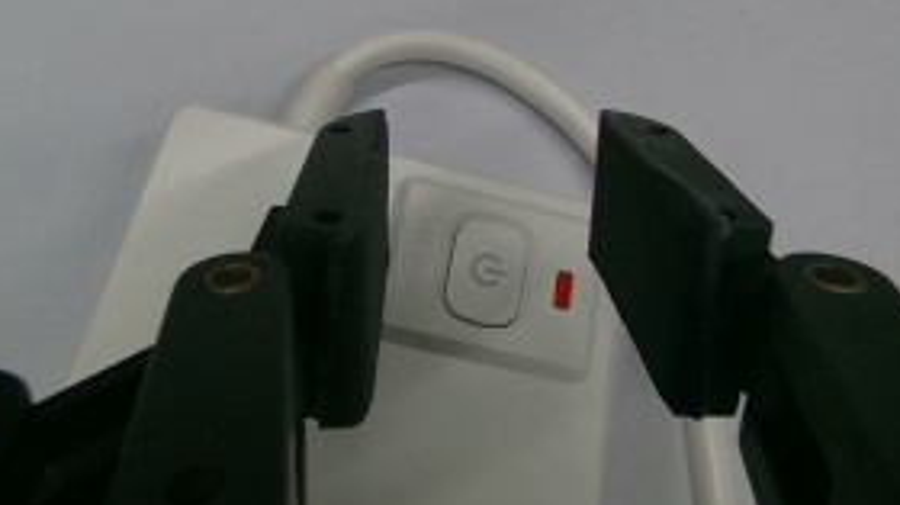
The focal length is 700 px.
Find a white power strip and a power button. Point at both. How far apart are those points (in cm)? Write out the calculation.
White power strip: pixel (464, 471), depth: about 10.9 cm
Power button: pixel (483, 287), depth: about 11.8 cm
Offset in the image plane: about 2.7 cm
Depth offset = 11.8 - 10.9 = 0.9 cm
Straight-line distance = sqrt(offset in the image plane^2 + depth offset^2) = sqrt(2.7^2 + 0.9^2) = 2.8 cm
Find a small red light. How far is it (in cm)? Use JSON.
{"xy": [564, 284], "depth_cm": 12.1}
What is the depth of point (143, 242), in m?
0.12
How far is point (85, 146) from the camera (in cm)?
14.5
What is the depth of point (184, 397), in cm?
5.7
